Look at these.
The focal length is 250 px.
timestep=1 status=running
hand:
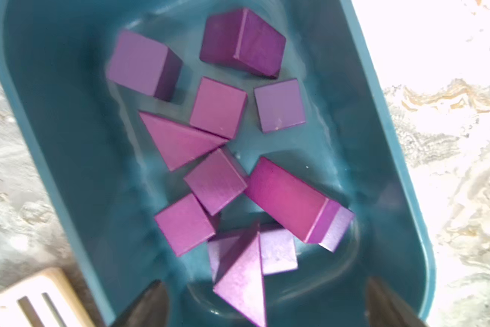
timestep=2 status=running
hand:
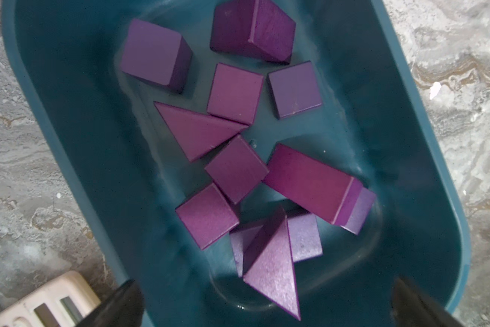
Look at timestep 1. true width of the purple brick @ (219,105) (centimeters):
2.9
